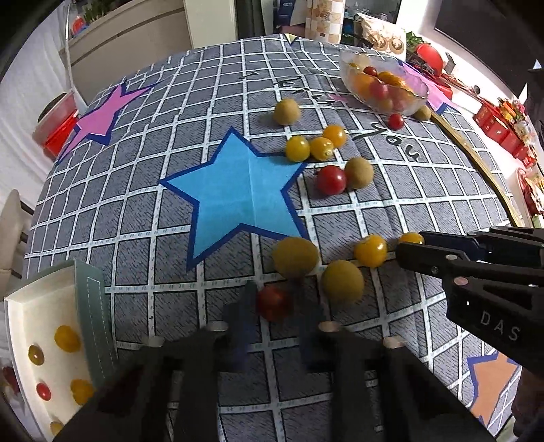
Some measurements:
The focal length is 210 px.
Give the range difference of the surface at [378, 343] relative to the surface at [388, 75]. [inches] -4.0
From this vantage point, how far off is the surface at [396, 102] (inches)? 6.8
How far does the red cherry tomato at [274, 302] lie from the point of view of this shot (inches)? 4.3
